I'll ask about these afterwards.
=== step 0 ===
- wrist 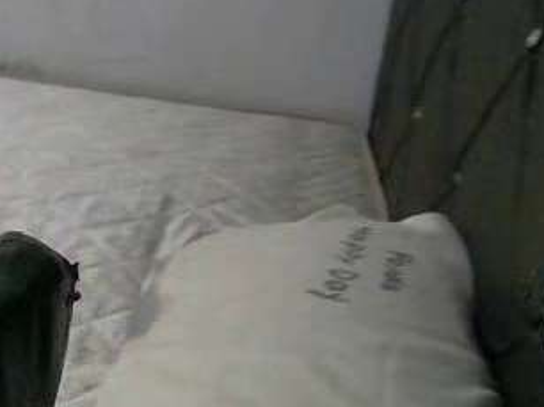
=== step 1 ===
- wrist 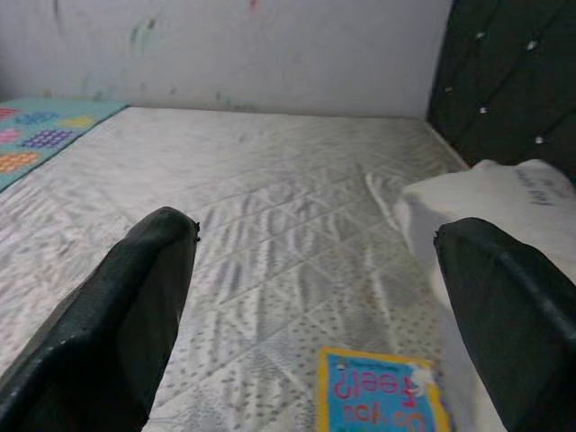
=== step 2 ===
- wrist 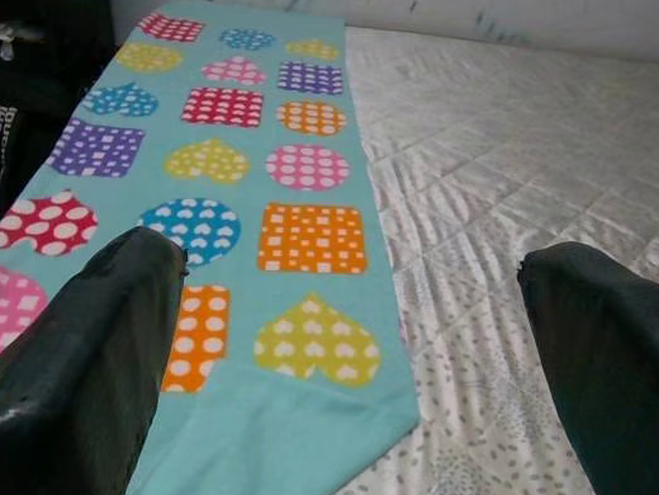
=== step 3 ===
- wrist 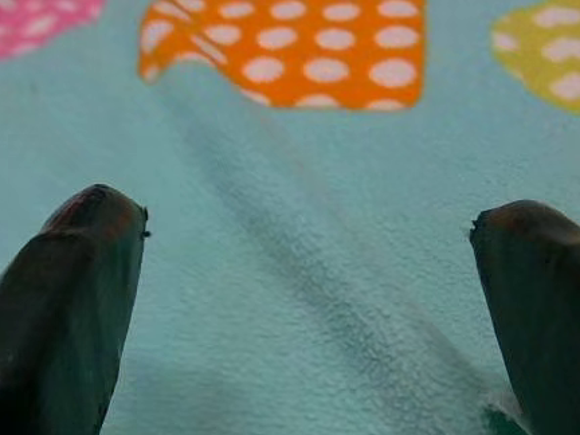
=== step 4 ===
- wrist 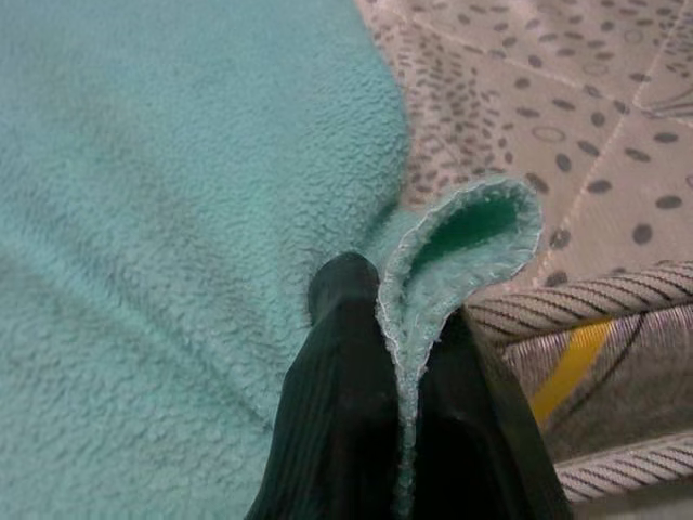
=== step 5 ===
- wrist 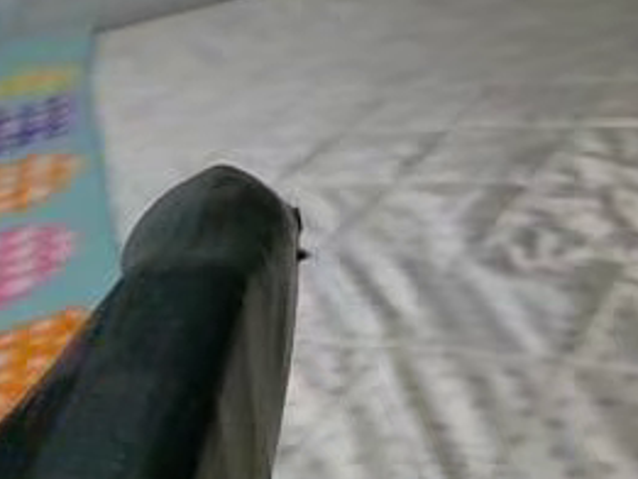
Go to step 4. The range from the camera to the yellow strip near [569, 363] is 11.9 cm.
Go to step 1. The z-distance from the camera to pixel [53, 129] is 126.6 cm.
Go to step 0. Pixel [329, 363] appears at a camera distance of 47.5 cm.
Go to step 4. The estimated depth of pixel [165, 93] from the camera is 12.5 cm.
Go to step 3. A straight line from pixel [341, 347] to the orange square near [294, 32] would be 17.2 cm long.
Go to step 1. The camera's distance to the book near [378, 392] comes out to 49.1 cm.
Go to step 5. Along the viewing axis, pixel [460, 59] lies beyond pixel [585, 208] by 32.8 cm.
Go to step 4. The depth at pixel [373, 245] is 10.5 cm.
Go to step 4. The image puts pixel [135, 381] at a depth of 8.8 cm.
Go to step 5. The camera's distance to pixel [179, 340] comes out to 7.0 cm.
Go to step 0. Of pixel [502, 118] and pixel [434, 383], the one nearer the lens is pixel [434, 383].
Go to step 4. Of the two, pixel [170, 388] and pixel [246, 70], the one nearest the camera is pixel [170, 388].
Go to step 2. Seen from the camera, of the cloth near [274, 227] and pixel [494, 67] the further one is pixel [494, 67].
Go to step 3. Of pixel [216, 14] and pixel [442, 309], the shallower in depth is pixel [442, 309].
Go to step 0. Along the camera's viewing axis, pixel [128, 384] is 49.7 cm out.
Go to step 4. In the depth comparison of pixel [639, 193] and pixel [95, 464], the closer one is pixel [95, 464].
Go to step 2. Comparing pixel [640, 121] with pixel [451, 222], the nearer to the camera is pixel [451, 222].
